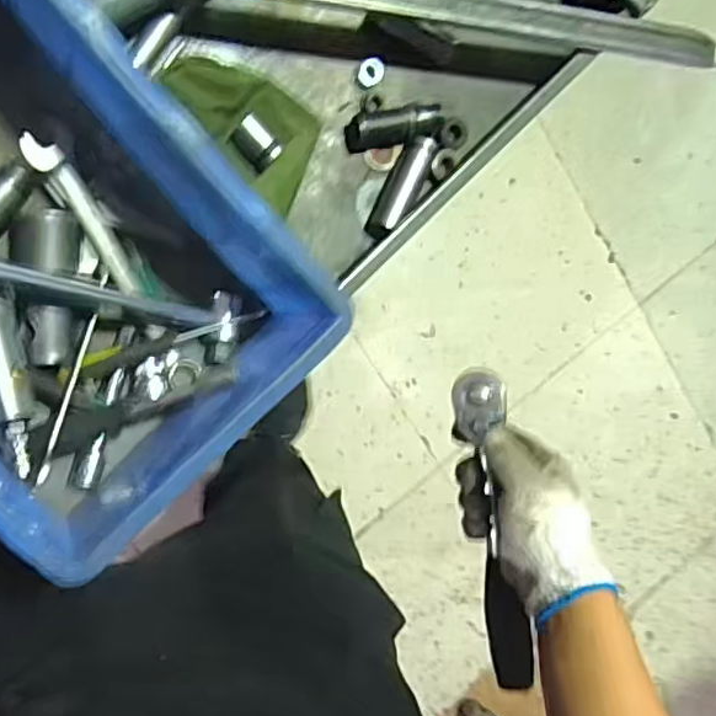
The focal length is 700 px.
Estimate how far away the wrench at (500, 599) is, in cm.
54.1
